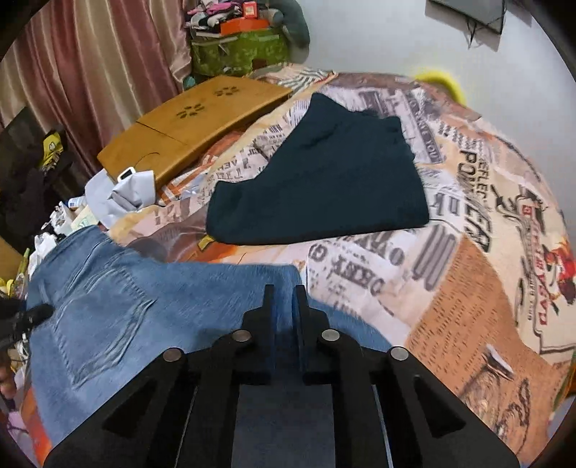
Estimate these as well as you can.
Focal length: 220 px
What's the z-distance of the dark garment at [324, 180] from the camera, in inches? about 9.3 inches
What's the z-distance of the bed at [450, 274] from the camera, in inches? about 5.8 inches
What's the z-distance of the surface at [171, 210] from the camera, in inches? about 11.1 inches
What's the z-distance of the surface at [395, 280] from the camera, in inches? about 5.8 inches
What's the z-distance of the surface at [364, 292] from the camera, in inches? about 5.6 inches
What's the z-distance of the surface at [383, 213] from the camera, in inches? about 6.6 inches
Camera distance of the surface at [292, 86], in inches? about 23.3 inches
